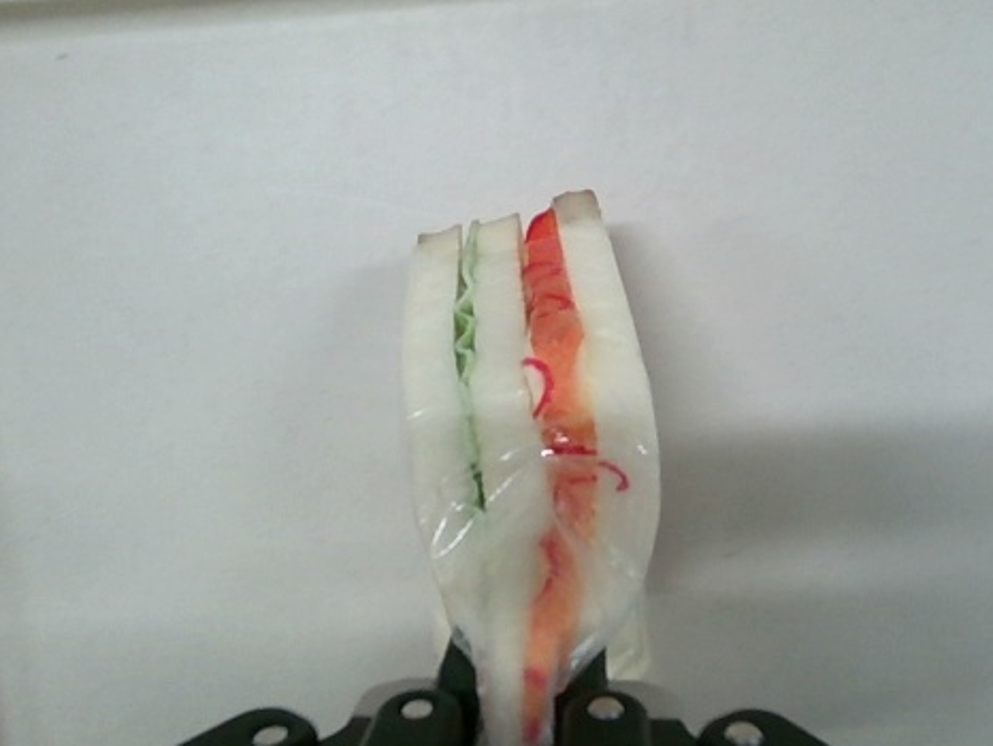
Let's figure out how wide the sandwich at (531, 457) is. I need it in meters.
0.049 meters
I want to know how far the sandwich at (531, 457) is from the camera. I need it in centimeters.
16.3 centimeters
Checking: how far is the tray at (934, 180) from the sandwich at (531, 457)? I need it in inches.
6.0 inches
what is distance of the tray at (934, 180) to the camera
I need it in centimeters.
23.8 centimeters
